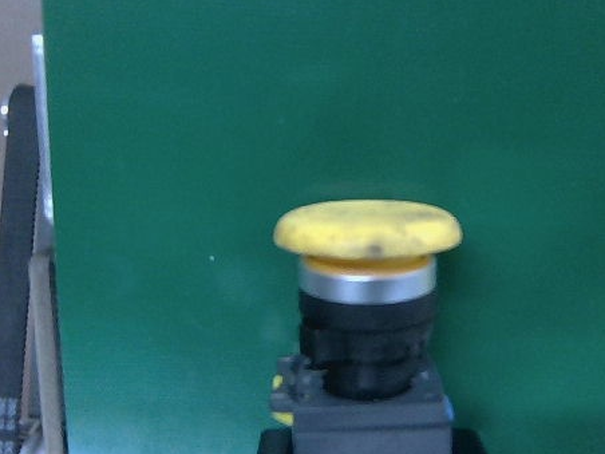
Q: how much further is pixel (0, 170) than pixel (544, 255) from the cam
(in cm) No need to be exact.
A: 9 centimetres
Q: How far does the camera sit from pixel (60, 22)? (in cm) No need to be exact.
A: 14 centimetres
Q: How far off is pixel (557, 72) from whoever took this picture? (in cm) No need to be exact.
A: 14 centimetres
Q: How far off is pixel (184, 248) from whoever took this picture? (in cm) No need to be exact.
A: 15 centimetres
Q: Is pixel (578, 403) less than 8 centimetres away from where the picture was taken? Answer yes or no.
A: no
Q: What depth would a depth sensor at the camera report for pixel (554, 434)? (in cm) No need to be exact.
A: 15 centimetres
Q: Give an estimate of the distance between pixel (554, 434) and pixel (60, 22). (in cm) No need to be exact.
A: 16 centimetres
